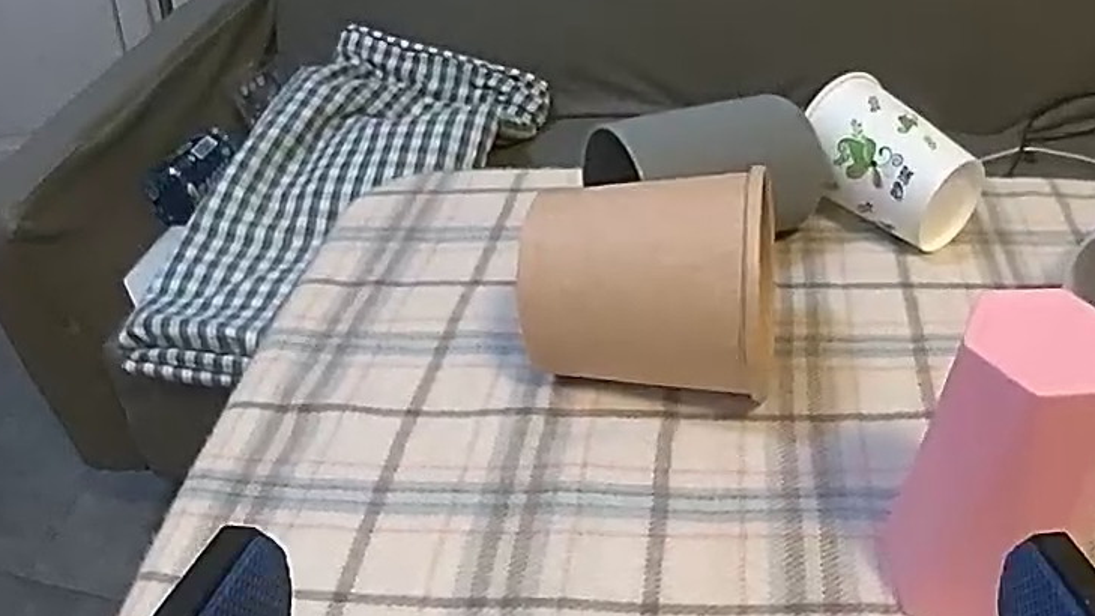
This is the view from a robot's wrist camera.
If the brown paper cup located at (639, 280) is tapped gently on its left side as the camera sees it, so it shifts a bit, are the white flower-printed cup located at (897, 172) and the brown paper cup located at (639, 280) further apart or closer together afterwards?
Closer together
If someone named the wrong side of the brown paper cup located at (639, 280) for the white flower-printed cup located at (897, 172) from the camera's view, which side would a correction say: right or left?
Right
